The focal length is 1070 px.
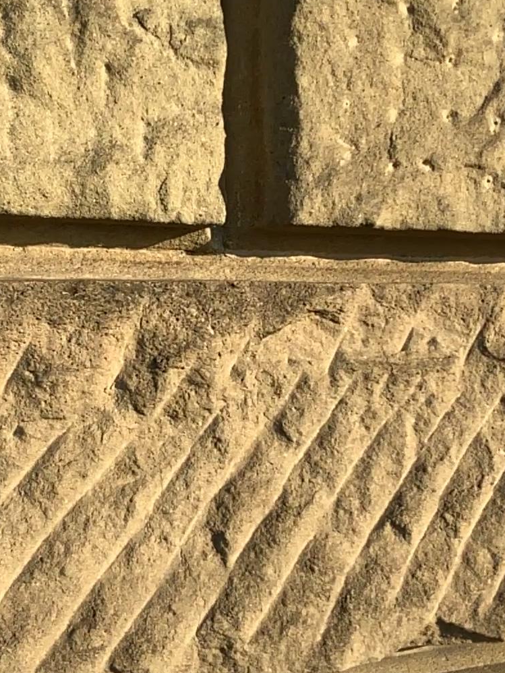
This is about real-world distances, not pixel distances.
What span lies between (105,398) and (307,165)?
36 cm

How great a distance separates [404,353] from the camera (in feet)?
4.25

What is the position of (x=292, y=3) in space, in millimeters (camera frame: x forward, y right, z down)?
(1235, 47, -384)

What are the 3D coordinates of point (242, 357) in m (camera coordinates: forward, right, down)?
(1.19, -0.01, 0.02)

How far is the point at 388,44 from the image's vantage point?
4.21ft

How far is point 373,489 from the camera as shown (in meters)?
1.27

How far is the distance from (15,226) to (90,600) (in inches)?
16.0

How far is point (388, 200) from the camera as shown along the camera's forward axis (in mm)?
1283

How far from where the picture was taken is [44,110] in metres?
1.09

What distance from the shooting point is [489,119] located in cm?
136

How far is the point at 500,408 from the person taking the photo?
137cm

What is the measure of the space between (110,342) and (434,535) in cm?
48

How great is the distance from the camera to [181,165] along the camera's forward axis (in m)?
1.17

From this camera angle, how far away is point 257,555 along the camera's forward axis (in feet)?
3.92

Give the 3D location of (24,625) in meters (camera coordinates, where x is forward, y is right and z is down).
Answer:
(1.06, -0.23, 0.29)
